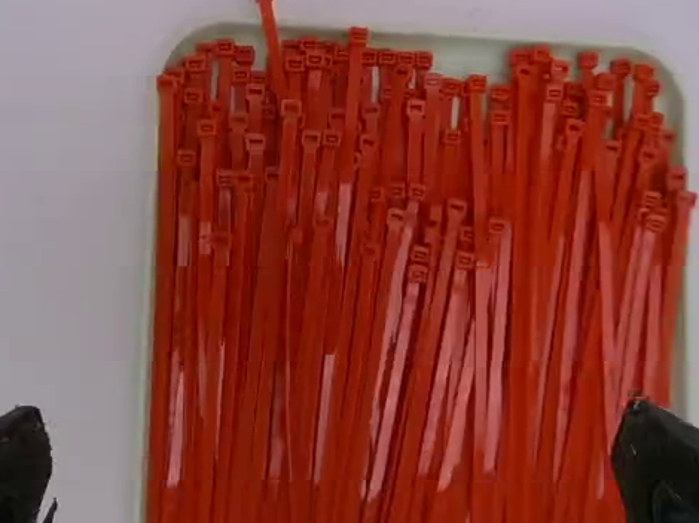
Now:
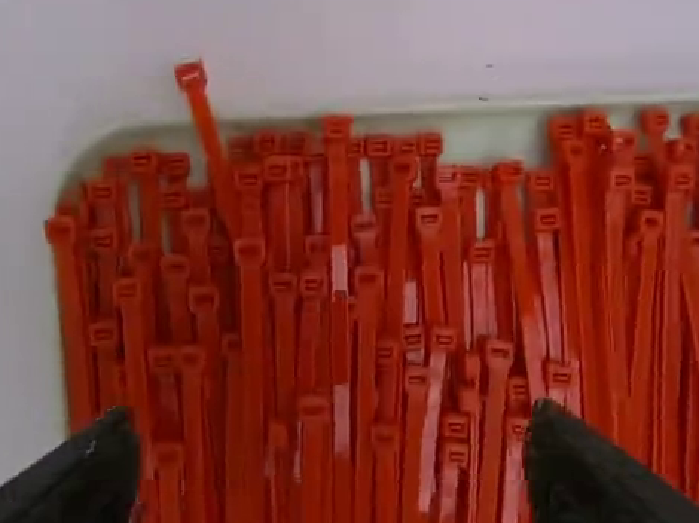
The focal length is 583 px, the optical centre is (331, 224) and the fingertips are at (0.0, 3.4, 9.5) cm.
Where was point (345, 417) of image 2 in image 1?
[343, 232]
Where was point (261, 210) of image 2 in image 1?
[301, 84]
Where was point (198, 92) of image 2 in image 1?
[267, 5]
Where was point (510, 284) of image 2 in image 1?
[470, 162]
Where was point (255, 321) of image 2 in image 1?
[289, 159]
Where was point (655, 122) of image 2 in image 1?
[587, 60]
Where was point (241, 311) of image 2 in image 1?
[281, 150]
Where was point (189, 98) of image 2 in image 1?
[260, 8]
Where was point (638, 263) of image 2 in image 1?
[562, 156]
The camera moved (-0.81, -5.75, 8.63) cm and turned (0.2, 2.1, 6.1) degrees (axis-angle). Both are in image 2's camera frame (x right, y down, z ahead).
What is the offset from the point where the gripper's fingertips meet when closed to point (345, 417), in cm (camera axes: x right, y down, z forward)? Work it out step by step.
Match in image 1: (343, 232)
Lens distortion: small
With the camera's turn undone = (343, 232) rotated by (-0.2, -2.1, -6.1) degrees = (323, 234)
Disparity in y = 234 − 417 = -183 px
Pixels from centre = 234 − 224 = 10 px
Depth = (focal length × move down − pixels from centre × move ahead) / disparity = (583 × (-5.75) − 10 × 8.63) / (-183) = (-3352.25 − 86.3) / (-183) = -3438.55 / (-183) = 18.8 cm
Right of the camera = (x − centre x) × depth / focal length = (345 − 331) × 18.8 / 583 = 0.5 cm
Down from the camera = (y − centre y) × depth / focal length = (417 − 224) × 18.8 / 583 = 6.2 cm
From the fingertips = (right, down, depth) − fingertips = (0.5, 6.2, 18.8) − (0.0, 3.4, 9.5) = (0.5, 2.8, 9.3) cm
Between the fingers? no
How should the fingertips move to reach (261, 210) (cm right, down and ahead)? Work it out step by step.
Match in image 1: (301, 84)
Lens distortion: small
With the camera's turn undone = (301, 84) rotated by (-0.2, -2.1, -6.1) degrees = (265, 91)
Disparity in y = 91 − 210 = -119 px
Pixels from centre = 91 − 224 = -133 px
Depth = (focal length × move down − pixels from centre × move ahead) / disparity = (583 × (-5.75) − (-133) × 8.63) / (-119) = (-3352.25 − (-1147.79)) / (-119) = -2204.46 / (-119) = 18.5 cm
Right of the camera = (x − centre x) × depth / focal length = (261 − 331) × 18.5 / 583 = -2.2 cm
Down from the camera = (y − centre y) × depth / focal length = (210 − 224) × 18.5 / 583 = -0.4 cm
From the fingertips = (right, down, depth) − fingertips = (-2.2, -0.4, 18.5) − (0.0, 3.4, 9.5) = (-2.2, -3.8, 9.0) cm
Between the fingers? no
